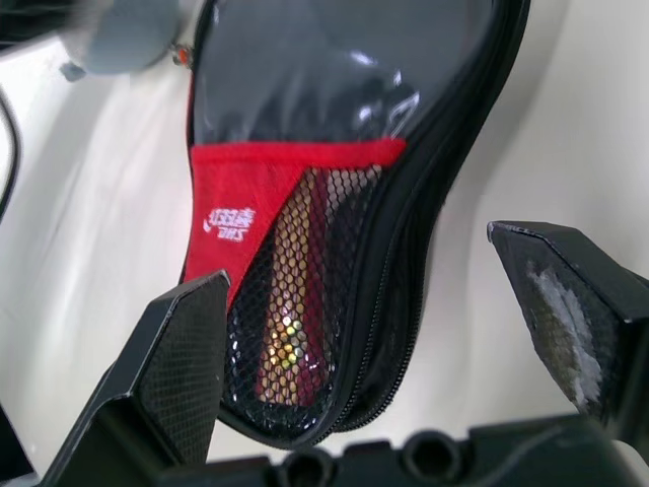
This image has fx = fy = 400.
Question: What is the depth value of the table tennis paddle seen at 294,304? I need it in cm. Answer in a sentence.
Answer: The table tennis paddle seen at 294,304 is at a depth of 15.0 centimeters.

Question: what's the real distance the spot at 70,242 to the table tennis paddle seen at 294,304
I need it in cm. Answer in a sentence.
Answer: The spot at 70,242 and the table tennis paddle seen at 294,304 sit about 20.5 centimeters from each other.

Question: Give me the direct distance from the spot at 571,305 to the spot at 55,144. I need it in cm. Answer in a sentence.
Answer: The spot at 571,305 and the spot at 55,144 are 36.9 centimeters apart.

Question: Is the spot at 112,297 nearer to the point the photo was taken from than the spot at 349,76?
Answer: no

